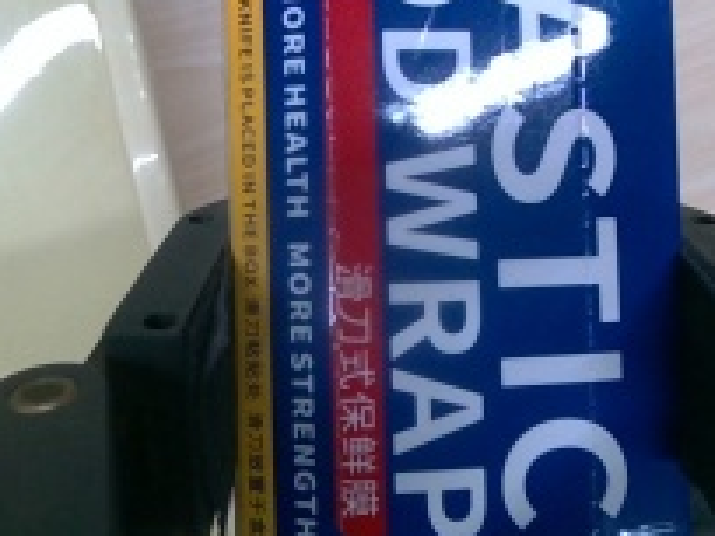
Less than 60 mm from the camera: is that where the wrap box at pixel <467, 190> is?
nope
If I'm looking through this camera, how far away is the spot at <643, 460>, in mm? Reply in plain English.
88 mm, roughly.
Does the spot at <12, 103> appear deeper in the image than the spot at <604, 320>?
yep
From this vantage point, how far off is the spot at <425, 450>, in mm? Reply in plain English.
Looks like 86 mm.
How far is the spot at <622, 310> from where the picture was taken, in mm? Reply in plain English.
Somewhere near 88 mm.
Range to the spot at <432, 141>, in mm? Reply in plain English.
Estimated at 86 mm.
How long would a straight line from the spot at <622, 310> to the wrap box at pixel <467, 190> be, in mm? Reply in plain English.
The distance is about 23 mm.
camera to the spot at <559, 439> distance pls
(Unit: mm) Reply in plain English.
I'd say 87 mm.
